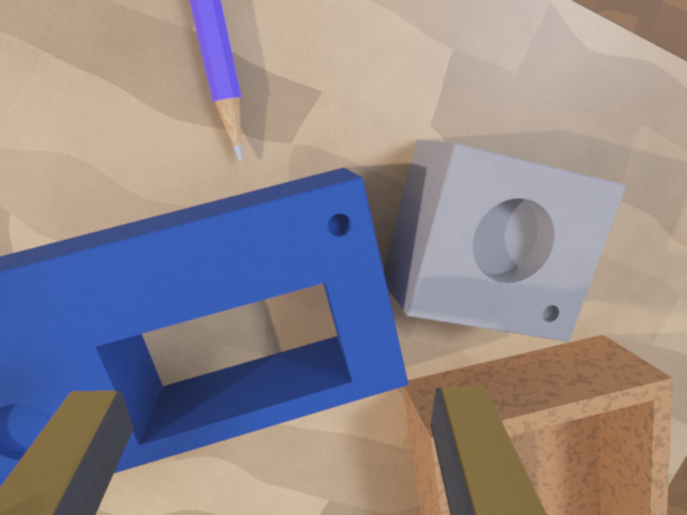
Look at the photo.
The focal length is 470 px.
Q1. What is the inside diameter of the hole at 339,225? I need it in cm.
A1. ~0.7 cm.

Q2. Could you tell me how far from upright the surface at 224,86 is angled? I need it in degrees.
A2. ~90°.

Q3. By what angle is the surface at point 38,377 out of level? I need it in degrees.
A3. ~0°.

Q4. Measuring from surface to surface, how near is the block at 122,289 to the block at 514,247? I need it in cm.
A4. ~0.4 cm.

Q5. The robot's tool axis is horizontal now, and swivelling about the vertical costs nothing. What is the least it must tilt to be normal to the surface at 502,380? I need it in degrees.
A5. ~0°.

